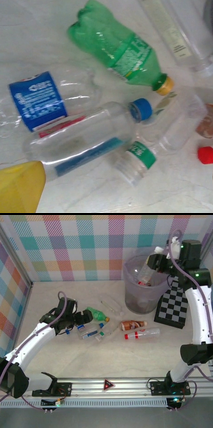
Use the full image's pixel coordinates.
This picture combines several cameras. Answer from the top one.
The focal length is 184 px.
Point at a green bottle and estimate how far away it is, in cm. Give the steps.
Position in the image: (119, 52)
Endpoints: (77, 14), (160, 87)
Size in the image = sqrt((160 - 77)^2 + (87 - 14)^2) = 111 px
Physical size ≈ 14.5 cm
Distance from the camera = focal length * physical size / size in the image = 184 * 14.5 / 111 = 24.0 cm
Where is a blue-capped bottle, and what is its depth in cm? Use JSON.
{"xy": [86, 141], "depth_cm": 20.4}
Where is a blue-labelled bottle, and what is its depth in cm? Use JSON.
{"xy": [37, 101], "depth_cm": 17.7}
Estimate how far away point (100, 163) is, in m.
0.258
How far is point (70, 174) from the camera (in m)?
0.239
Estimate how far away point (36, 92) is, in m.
0.178
